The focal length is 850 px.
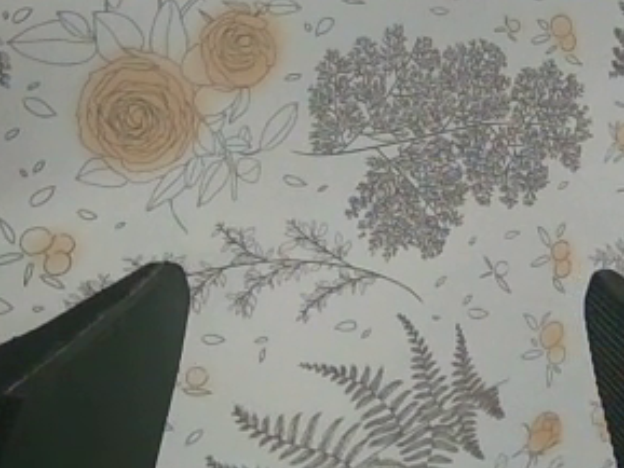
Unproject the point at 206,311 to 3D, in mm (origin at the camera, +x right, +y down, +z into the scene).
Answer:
(-36, 27, 300)

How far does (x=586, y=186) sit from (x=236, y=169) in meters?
0.158

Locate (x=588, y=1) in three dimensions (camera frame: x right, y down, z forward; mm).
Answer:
(118, -99, 347)

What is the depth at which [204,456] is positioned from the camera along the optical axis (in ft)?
1.009

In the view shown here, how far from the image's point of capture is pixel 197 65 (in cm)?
28.7

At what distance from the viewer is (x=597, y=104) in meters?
0.357

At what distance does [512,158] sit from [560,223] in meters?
0.038

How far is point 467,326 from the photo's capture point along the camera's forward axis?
34.5 centimetres

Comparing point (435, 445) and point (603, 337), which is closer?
point (603, 337)

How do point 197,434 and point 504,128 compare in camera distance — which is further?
point 504,128

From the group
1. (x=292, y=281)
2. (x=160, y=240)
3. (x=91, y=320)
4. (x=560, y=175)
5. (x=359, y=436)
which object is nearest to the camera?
(x=91, y=320)

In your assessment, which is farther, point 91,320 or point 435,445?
point 435,445

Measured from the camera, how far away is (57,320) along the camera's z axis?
0.118 meters

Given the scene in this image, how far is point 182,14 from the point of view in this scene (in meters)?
0.282

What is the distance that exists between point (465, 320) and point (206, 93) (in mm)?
139

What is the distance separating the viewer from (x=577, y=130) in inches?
13.94

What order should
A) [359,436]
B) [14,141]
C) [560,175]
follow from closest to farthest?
[14,141], [359,436], [560,175]

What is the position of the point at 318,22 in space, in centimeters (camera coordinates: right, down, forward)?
(0.3, -7.6, 30.1)

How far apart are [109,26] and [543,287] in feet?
0.670

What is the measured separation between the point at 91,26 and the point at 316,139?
0.281ft

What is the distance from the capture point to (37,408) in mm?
94

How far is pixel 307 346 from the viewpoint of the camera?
1.042 ft

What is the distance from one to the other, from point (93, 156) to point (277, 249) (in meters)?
0.071
